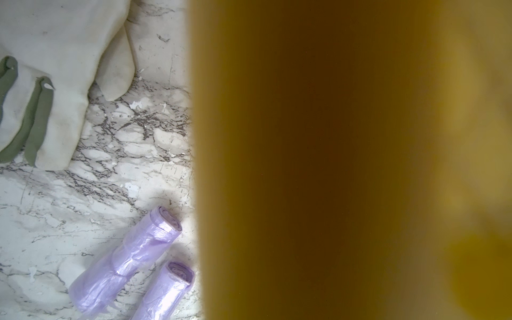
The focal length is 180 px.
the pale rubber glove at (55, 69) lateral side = left
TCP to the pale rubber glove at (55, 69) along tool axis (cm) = 12.8
